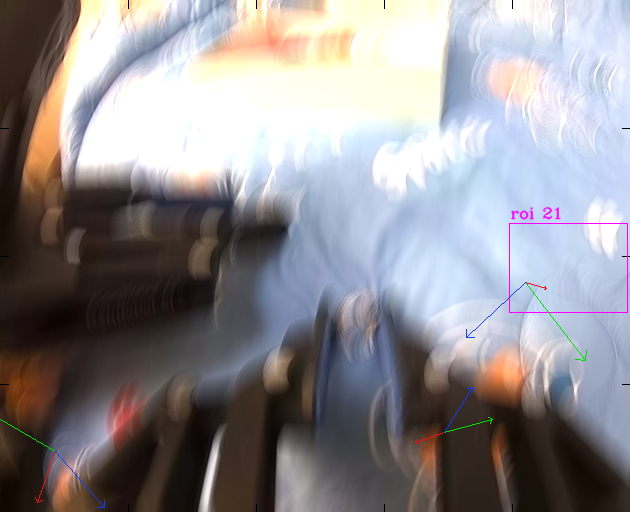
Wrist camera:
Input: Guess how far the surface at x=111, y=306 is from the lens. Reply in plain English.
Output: I'd say 2.8 inches.
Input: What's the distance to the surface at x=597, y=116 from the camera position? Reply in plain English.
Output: The surface at x=597, y=116 sits about 5.9 inches away.
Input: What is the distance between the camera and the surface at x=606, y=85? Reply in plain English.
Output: 6.8 inches from the camera.
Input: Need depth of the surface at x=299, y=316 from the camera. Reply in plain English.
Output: Estimated at 5.1 inches.
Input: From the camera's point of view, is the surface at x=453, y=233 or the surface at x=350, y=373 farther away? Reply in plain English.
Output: The surface at x=453, y=233, by depth.
